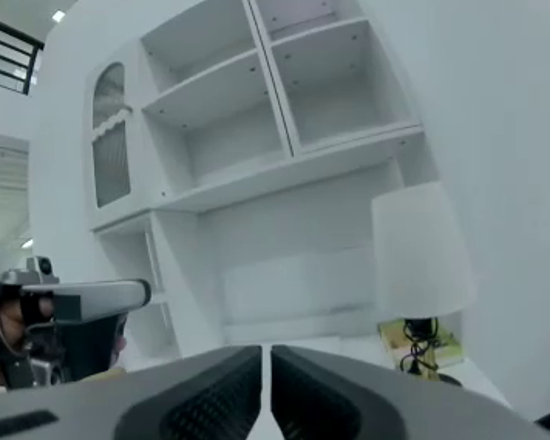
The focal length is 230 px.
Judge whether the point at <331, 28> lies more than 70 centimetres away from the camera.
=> No.
